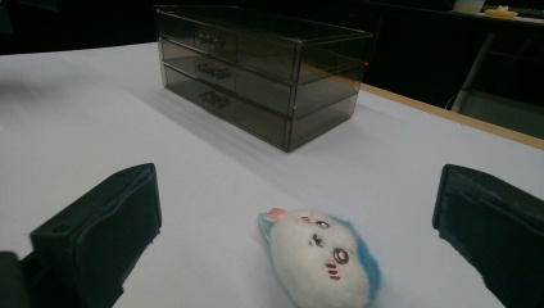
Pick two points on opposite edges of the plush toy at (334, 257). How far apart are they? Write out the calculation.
Physical size ~ 5.4 cm
Endpoints: (271, 257), (372, 257)
Size in pixels = 372 - 271 = 101 px
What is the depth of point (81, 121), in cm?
30.1
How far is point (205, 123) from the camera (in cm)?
31.7
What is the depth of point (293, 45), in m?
0.230
